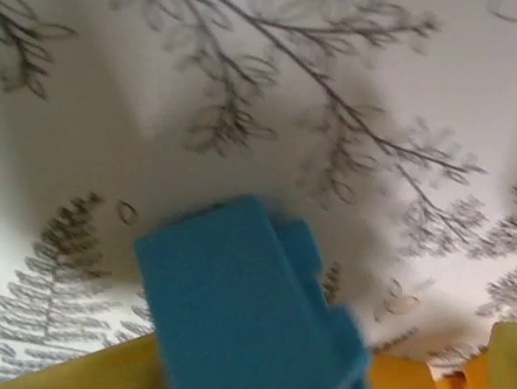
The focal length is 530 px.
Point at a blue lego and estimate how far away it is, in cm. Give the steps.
Pixel: (266, 362)
Endpoints: (165, 370), (353, 324)
Size in pixels = √((353 - 165)² + (370 - 324)²) = 194 px
Real size ≈ 2.6 cm
Distance from the camera = focal length × real size / size in pixels = 530 × 2.6 / 194 = 7.1 cm
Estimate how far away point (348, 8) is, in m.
0.061
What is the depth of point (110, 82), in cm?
6.1
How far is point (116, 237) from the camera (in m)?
0.081
